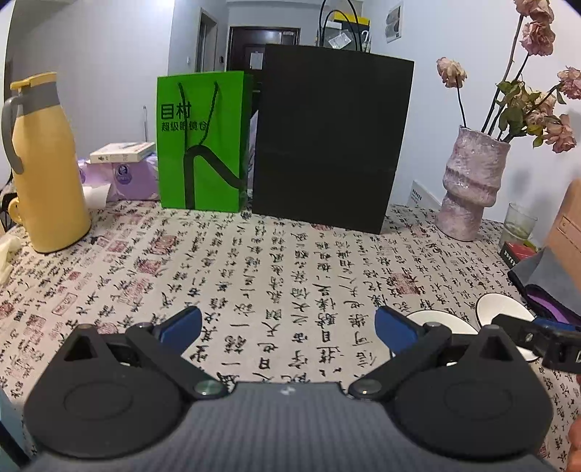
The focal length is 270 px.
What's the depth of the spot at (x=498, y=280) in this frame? The depth is 408 mm.
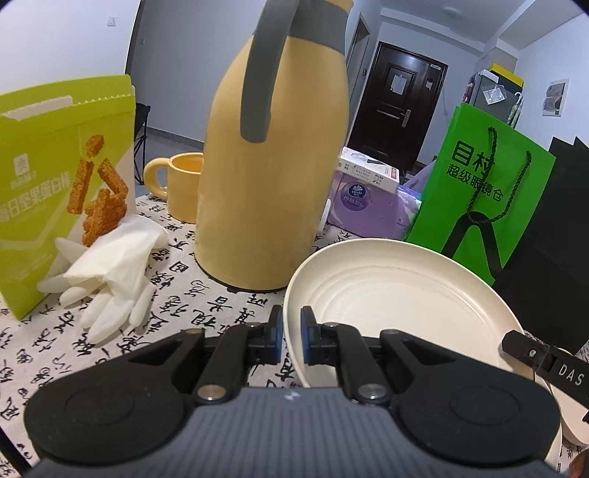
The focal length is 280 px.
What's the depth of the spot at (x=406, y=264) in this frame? The depth is 234 mm.
